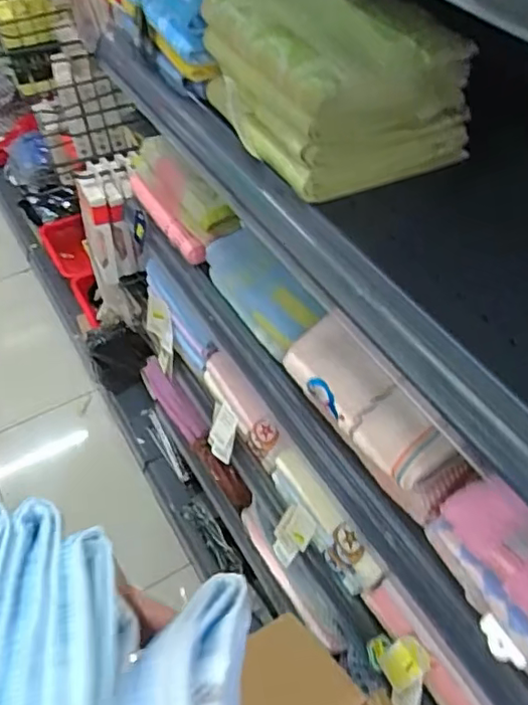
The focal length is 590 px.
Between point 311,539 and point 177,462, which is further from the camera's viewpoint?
point 177,462

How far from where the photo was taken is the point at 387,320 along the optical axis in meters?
0.43

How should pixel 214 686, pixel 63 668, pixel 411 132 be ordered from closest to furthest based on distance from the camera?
pixel 63 668 → pixel 214 686 → pixel 411 132

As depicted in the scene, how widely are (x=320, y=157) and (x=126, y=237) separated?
63.3 cm

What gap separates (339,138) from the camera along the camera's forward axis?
456 millimetres

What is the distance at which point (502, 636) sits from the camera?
47.3 centimetres

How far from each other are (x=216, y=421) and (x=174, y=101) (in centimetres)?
43.9

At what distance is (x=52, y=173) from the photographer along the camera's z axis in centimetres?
182.2

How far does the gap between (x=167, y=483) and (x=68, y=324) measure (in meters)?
0.59

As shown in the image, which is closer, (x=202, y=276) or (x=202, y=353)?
(x=202, y=276)

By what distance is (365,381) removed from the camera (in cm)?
57.9

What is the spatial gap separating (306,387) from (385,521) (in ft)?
0.49

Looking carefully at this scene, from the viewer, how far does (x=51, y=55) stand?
1.18 metres

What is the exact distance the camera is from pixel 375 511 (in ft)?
1.95

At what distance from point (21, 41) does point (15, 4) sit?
2.97 inches

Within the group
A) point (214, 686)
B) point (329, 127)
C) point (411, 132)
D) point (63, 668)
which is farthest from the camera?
point (411, 132)

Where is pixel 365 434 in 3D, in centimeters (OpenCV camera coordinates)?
(9.2, 7.5, 54.9)

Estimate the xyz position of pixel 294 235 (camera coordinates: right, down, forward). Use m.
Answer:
(0.025, -0.097, 0.489)

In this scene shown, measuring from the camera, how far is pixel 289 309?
0.66 m

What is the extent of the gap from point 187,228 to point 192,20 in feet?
0.88

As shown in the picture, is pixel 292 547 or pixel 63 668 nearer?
pixel 63 668

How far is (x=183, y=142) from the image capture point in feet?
1.98

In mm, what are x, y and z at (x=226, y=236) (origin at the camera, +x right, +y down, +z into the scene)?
(-46, -142, 716)
